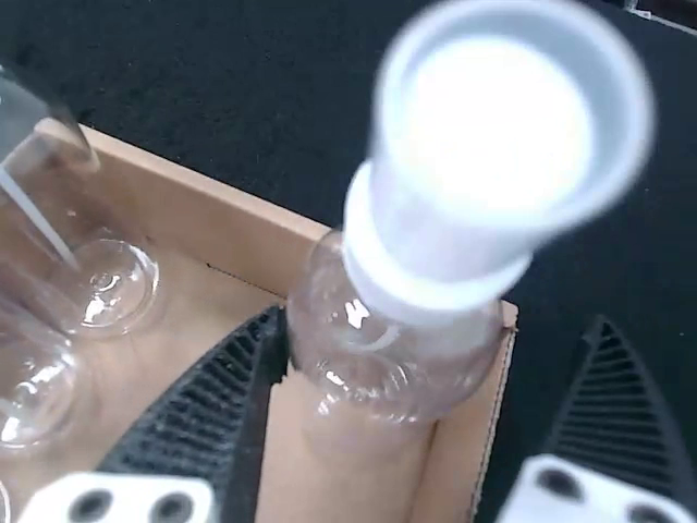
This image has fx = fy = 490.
Estimate the distance between the camera and the spot at pixel column 352, row 61. Use a full sentence. The estimated depth of the spot at pixel column 352, row 61 from the camera is 24.7 centimetres.
Between the spot at pixel column 107, row 417 and the spot at pixel column 393, row 31, how much farther out is the latter? Use a full sentence. The depth offset of the spot at pixel column 393, row 31 relative to the spot at pixel column 107, row 417 is 9.0 centimetres.
I need to know: is the spot at pixel column 569, row 442 nearer the camera than the spot at pixel column 344, row 121 is? Reply YES or NO. YES
